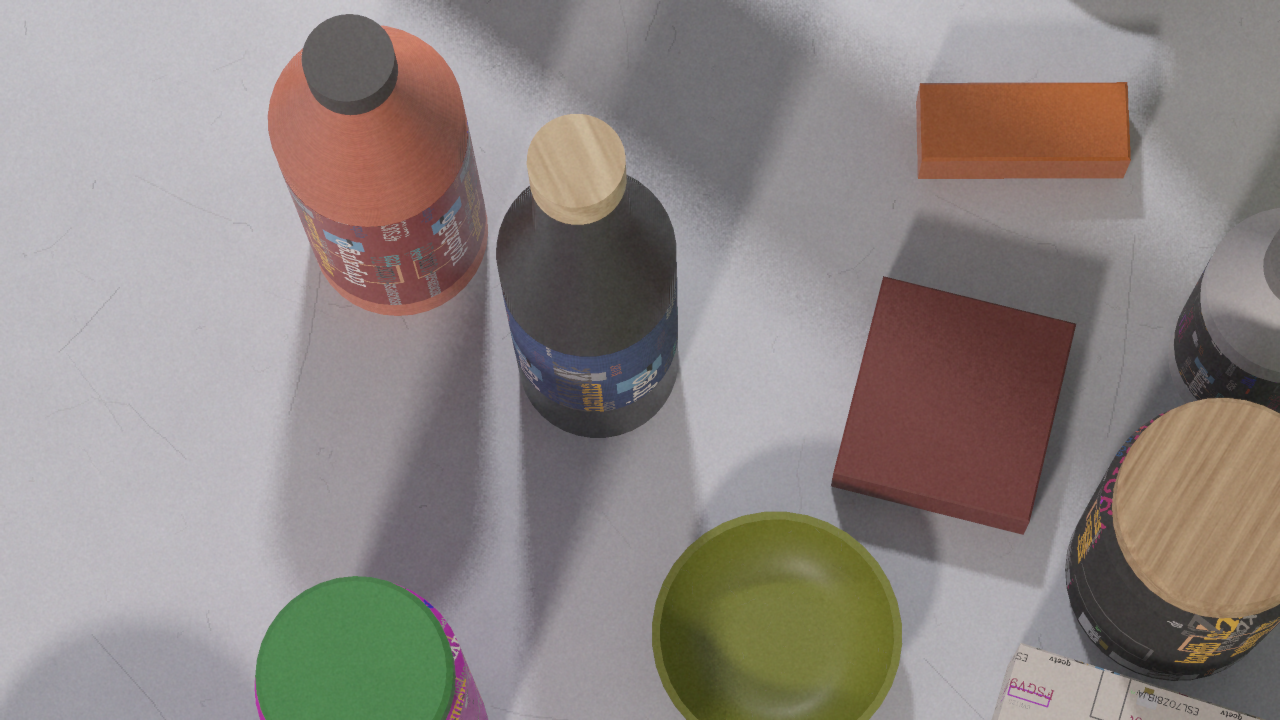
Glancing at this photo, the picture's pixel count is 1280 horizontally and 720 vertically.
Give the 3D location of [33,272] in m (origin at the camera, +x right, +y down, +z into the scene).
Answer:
(-0.230, -0.033, 1.178)

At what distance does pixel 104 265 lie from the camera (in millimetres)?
1178

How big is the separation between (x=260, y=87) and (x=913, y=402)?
0.919 ft

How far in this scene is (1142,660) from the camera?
3.613ft

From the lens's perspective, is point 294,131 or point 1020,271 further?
point 1020,271

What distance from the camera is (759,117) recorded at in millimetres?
1189

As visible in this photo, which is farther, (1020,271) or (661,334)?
(1020,271)

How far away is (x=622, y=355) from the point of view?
1053 millimetres

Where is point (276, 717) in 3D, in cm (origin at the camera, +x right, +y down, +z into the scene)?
(-11.4, 11.3, 97.9)

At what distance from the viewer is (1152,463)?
1.022 m

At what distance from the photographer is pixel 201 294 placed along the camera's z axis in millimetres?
1174

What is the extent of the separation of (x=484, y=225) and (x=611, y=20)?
10.2 cm

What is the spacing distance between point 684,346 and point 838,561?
0.337 ft

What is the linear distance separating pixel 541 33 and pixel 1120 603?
324 millimetres

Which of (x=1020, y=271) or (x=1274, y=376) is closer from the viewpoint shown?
(x=1274, y=376)

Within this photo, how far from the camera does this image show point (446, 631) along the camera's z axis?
3.294ft

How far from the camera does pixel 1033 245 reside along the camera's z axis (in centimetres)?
117.4
